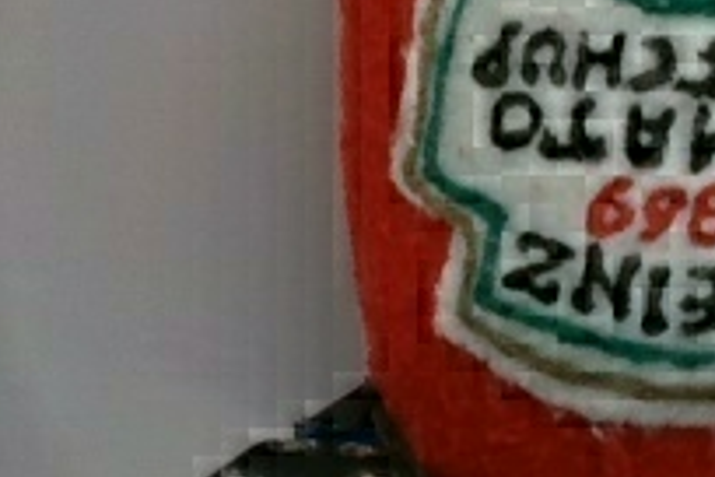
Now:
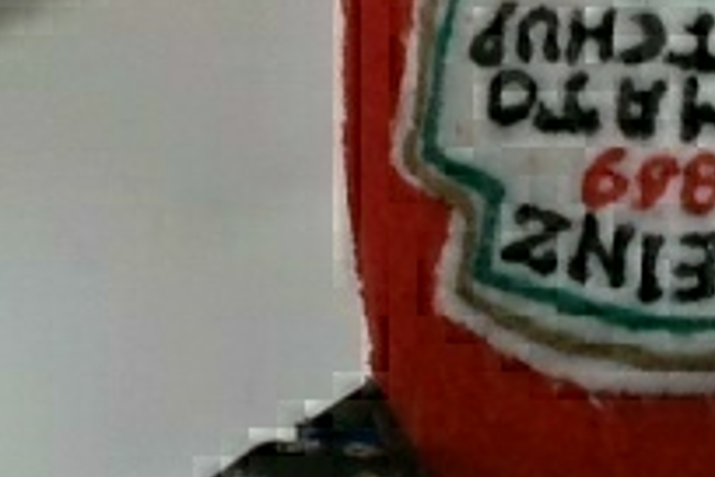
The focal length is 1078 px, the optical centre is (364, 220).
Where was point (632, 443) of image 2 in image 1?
moved
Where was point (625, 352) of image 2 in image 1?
moved
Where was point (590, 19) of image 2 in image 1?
moved
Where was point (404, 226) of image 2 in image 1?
moved
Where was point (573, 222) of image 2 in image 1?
moved
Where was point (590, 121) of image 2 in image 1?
moved
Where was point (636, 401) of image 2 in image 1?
moved
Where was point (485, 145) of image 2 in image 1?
moved
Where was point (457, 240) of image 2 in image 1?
moved
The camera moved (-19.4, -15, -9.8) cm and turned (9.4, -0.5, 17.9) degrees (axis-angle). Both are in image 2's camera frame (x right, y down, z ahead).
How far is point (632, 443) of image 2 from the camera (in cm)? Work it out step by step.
Same point in image 1: it moved, so can't triangulate
Depth by eye ≈ 12.7 cm
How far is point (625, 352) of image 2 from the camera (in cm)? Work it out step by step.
Same point in image 1: it moved, so can't triangulate
Depth by eye ≈ 12.5 cm
